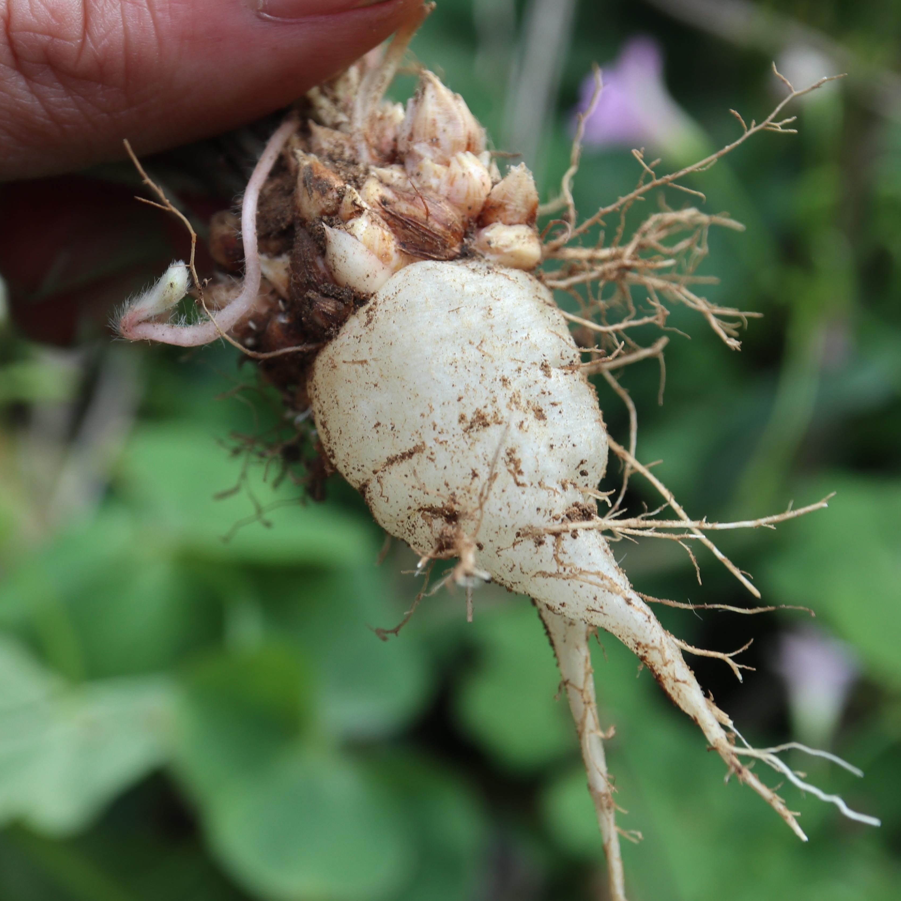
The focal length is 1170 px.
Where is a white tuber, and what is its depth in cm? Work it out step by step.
Position in the image: (471, 371)
Edge pixels: (298, 108), (799, 834)
Span in the image = √((799 - 298)² + (834 - 108)²) = 882 px
Physical span ≈ 6.6 cm
Distance from the camera = focal length × physical span / span in the image = 1170 × 6.6 / 882 = 8.8 cm
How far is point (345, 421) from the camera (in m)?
0.087
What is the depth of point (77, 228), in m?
0.112
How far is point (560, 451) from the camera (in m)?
0.087
